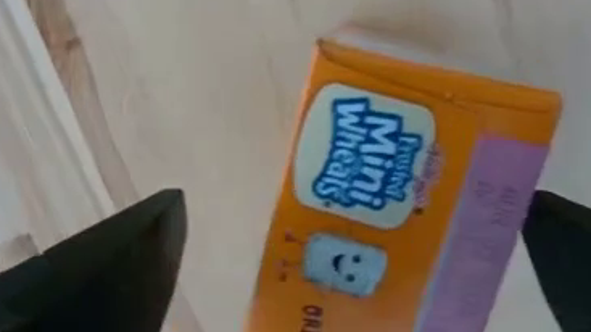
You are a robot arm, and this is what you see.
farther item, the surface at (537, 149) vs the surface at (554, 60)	the surface at (554, 60)
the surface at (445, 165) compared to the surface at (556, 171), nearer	the surface at (445, 165)
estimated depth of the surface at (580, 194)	206 millimeters
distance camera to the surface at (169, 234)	99 millimeters
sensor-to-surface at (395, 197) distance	90 millimeters
